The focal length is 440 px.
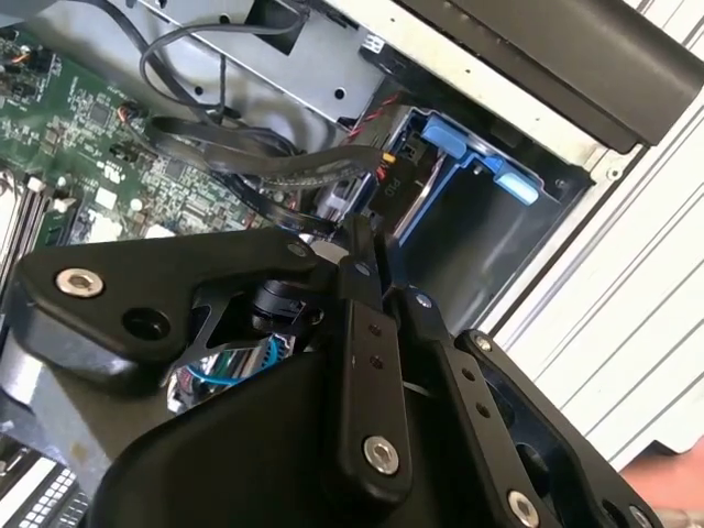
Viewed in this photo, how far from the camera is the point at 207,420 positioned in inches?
2.61

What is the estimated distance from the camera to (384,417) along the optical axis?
0.240ft

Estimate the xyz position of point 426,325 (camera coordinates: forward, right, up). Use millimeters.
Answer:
(114, 20, -16)

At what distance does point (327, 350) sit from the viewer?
93mm

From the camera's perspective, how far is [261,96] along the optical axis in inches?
11.60

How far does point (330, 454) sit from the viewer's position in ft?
0.21

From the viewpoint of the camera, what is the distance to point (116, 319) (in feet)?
0.22

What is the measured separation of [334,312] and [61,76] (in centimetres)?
29.7

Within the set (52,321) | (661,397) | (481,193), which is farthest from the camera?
(661,397)

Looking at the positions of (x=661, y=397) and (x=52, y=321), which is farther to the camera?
(x=661, y=397)

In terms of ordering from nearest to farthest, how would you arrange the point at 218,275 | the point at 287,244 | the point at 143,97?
1. the point at 218,275
2. the point at 287,244
3. the point at 143,97

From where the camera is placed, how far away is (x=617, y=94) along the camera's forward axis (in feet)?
0.46

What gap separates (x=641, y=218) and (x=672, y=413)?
0.613 ft

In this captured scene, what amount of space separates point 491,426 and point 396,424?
0.02 m

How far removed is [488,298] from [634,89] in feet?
0.29

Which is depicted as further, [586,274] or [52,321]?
[586,274]

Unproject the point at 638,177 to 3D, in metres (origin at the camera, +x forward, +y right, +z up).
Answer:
(0.305, 0.203, 0.060)

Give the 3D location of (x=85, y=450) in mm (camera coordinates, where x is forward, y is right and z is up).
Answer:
(62, -38, -27)

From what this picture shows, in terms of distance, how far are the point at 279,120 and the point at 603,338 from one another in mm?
303

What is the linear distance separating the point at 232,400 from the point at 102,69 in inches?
12.18

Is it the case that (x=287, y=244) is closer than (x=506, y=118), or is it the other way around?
(x=287, y=244)

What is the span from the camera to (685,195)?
12.04 inches

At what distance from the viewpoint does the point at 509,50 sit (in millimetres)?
136
